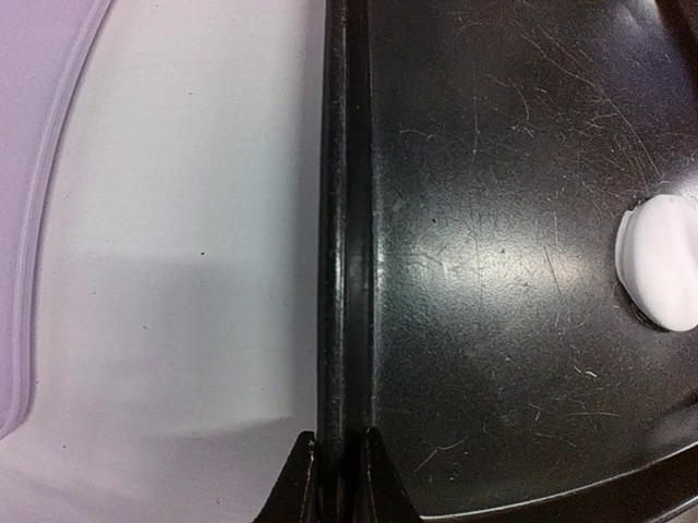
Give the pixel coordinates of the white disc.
(662, 263)

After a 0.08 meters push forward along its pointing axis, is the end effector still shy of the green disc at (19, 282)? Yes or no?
Not in this picture.

